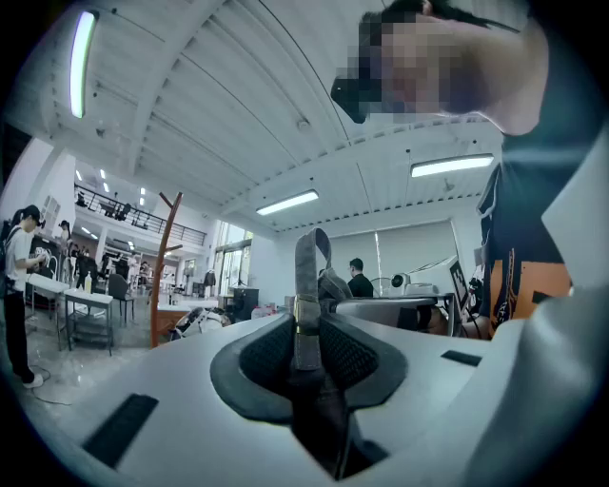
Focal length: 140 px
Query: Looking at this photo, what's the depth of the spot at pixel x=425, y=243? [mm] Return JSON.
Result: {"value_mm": 2698}
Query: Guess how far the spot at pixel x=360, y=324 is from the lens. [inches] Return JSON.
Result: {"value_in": 3.2}
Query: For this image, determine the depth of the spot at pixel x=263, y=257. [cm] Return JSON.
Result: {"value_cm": 449.6}
